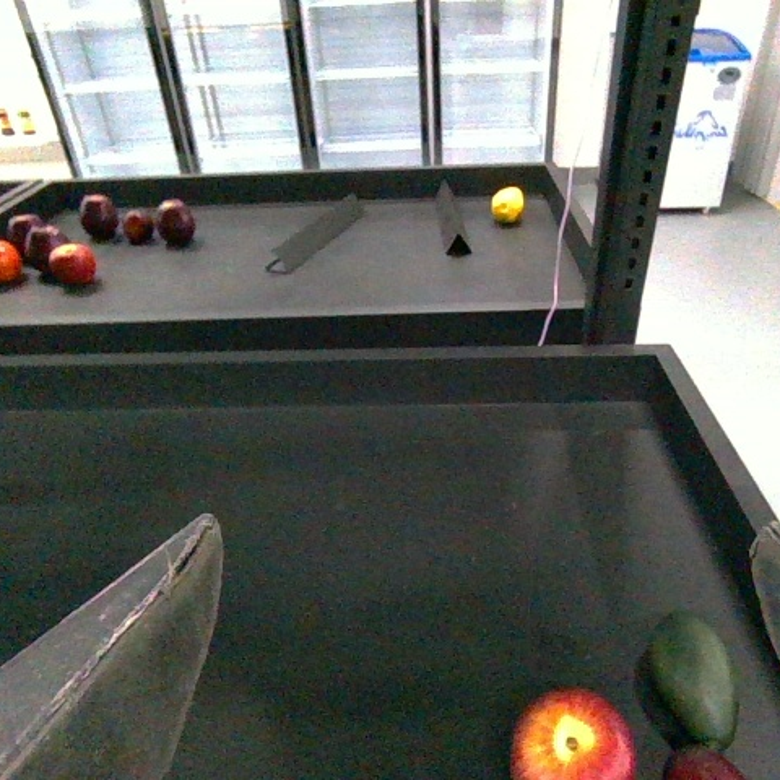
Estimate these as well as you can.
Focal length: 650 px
Prompt: I need to know whether the green avocado @ (693, 680) is less than 30 inches from the hand's fingertips.
Response: yes

